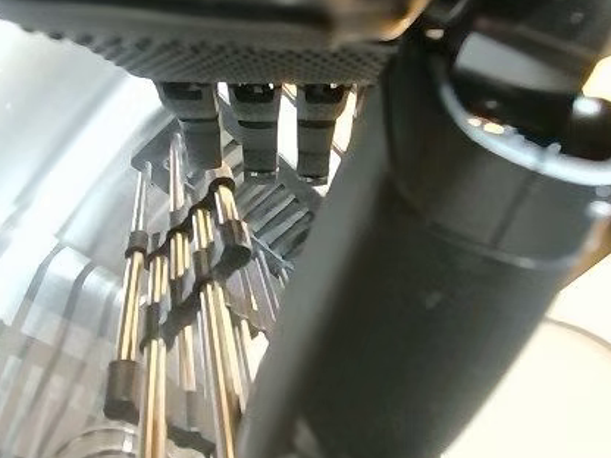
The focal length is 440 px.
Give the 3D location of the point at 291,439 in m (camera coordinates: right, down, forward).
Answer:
(-0.002, 0.036, 0.078)

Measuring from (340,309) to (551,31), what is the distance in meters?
0.04

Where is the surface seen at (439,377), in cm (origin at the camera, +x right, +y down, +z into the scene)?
(1.9, 2.1, 6.3)

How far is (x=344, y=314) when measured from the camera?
6.4cm

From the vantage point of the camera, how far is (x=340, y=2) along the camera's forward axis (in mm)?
51

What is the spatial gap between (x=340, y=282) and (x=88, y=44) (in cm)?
5.1

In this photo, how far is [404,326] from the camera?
0.06 meters

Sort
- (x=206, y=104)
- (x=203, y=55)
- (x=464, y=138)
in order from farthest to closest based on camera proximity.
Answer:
(x=206, y=104)
(x=203, y=55)
(x=464, y=138)

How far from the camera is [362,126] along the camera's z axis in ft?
0.20

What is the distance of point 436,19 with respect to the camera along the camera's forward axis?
54mm

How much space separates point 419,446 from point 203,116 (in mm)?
103

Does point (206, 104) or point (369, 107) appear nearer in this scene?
point (369, 107)

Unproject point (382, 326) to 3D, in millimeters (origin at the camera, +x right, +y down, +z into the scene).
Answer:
(11, 13, 62)

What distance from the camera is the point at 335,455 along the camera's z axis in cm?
7.5

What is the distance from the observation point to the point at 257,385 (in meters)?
0.08

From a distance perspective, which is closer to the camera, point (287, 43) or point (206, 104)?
point (287, 43)

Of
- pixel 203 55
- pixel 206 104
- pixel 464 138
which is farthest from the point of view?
pixel 206 104

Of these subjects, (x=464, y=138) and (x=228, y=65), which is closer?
(x=464, y=138)

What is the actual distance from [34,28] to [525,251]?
0.07 m

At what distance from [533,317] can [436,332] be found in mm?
13

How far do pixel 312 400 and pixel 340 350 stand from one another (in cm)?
1.2

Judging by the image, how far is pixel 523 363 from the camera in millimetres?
266

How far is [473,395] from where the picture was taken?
6.5 cm
